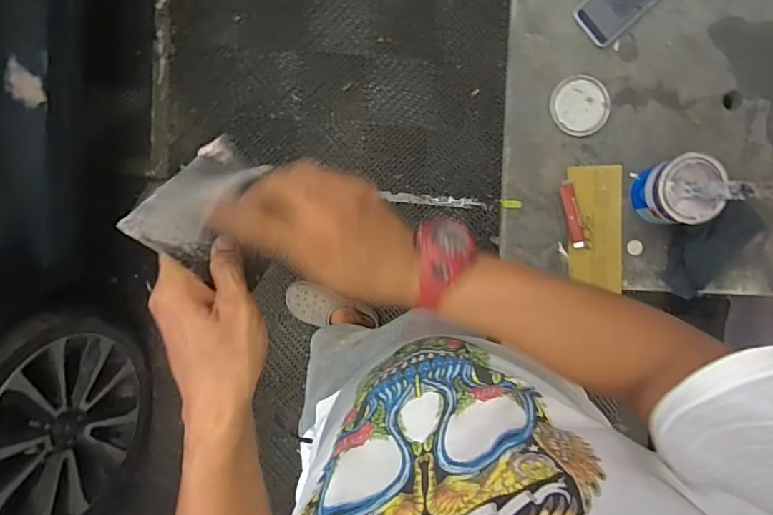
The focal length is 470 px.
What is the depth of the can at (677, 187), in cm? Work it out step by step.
Edge pixels: (629, 196), (729, 196)
Real size ≈ 16.4 cm
Size in pixels = 729 − 629 = 100 px
Distance = focal length × real size / size in pixels = 470 × 16.4 / 100 = 77.1 cm
